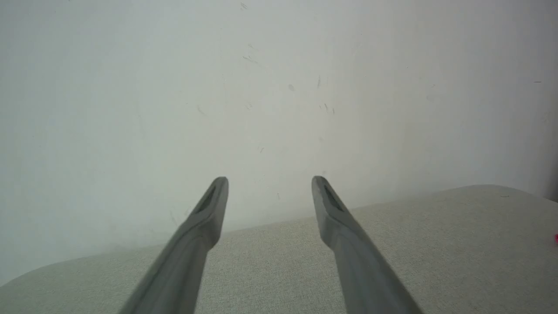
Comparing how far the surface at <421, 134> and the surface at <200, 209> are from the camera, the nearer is the surface at <200, 209>.
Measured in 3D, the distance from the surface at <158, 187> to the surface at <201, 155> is 5.0 inches.
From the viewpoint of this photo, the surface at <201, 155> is 18.9 inches away.
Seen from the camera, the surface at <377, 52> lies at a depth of 18.7 inches.
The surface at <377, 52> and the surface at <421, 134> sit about 9.9 inches from each other.
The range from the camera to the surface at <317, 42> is 17.7 inches.
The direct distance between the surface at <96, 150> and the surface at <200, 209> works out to 19.7 inches.
